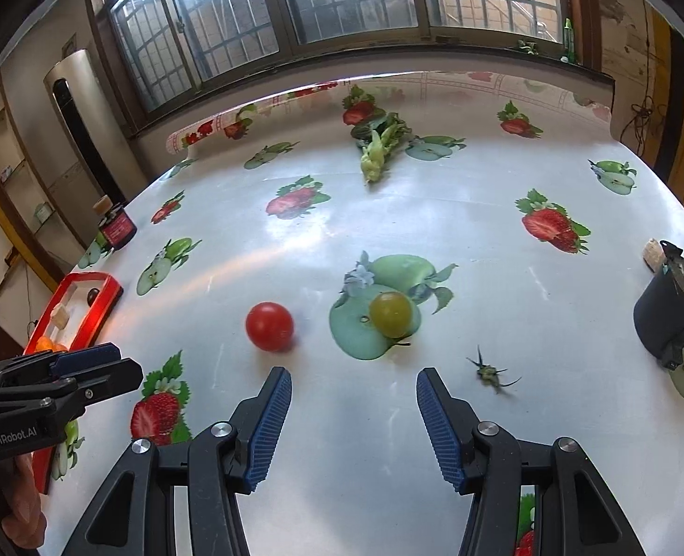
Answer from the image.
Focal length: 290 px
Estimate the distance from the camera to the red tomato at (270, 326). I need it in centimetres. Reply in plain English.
It's roughly 16.9 cm from the lens.
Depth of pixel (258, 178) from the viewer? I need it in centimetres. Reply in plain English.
That's 38.1 cm.
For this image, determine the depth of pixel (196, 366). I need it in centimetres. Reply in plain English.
It's about 18.9 cm away.
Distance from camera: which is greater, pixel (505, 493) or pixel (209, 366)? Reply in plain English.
I'd go with pixel (209, 366).
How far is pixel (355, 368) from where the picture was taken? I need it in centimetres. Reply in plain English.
It's roughly 16.5 cm from the lens.
